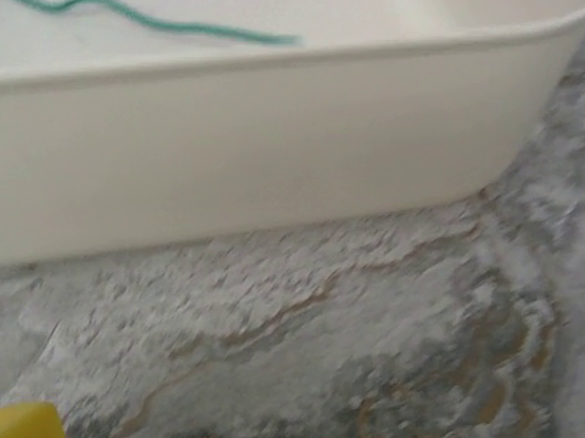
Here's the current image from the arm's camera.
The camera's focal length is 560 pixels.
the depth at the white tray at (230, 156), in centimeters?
14.2 cm

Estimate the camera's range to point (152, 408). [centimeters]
14.8 cm

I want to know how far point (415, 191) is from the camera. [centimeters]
16.9 cm

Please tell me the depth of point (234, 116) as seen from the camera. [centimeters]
13.1 cm

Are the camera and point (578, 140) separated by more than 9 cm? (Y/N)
Y

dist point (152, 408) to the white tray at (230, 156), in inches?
2.7 in

